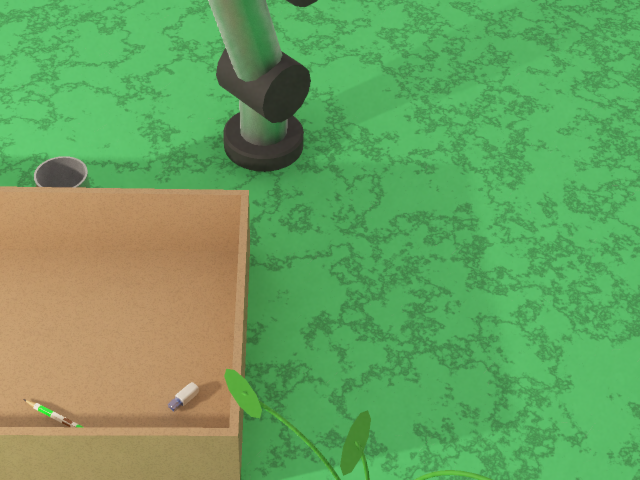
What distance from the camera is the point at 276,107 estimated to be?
1.455 meters

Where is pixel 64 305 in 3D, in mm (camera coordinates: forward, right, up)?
(1330, -359, -92)

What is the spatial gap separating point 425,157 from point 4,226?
0.678 metres

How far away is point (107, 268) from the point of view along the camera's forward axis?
1.381 meters

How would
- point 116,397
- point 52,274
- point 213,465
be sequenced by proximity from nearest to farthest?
point 213,465, point 116,397, point 52,274

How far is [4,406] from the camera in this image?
1.213 meters

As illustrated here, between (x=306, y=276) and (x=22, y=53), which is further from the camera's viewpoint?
(x=22, y=53)

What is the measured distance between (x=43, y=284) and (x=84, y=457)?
1.142 feet

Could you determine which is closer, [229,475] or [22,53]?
[229,475]

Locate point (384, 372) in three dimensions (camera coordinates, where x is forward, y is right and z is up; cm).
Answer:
(127.7, 8.7, -17.9)

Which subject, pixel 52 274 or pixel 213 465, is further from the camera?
pixel 52 274

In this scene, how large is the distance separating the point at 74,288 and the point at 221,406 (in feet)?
0.969

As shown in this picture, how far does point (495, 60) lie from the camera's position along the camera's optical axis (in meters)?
1.780

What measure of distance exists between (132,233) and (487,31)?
2.809 feet

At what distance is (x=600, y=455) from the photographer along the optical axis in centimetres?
120.2

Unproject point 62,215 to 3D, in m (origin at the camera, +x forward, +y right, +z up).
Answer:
(1.351, -0.368, 0.035)

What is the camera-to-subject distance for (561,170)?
5.162 feet

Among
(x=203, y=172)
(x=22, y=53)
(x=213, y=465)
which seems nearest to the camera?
(x=213, y=465)

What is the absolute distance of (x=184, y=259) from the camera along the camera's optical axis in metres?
1.399

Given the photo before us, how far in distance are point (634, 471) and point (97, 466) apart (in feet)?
2.166

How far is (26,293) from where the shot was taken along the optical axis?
1.342 meters

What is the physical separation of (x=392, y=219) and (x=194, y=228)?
0.313 metres

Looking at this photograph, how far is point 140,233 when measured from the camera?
1.381 meters
